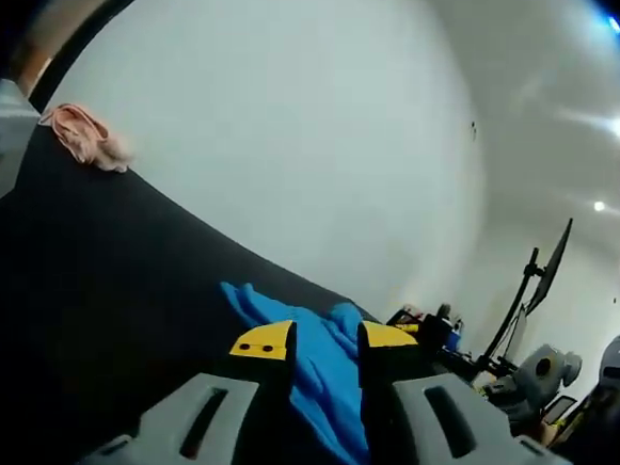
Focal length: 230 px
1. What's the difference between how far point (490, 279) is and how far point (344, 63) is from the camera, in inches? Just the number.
49.4
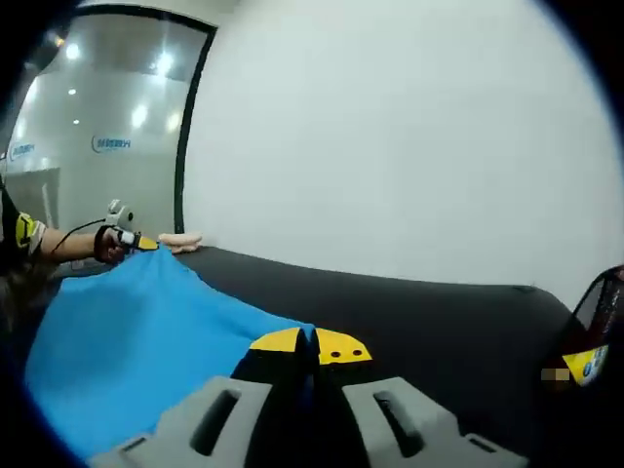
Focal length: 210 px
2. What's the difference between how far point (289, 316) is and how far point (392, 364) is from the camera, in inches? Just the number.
4.2
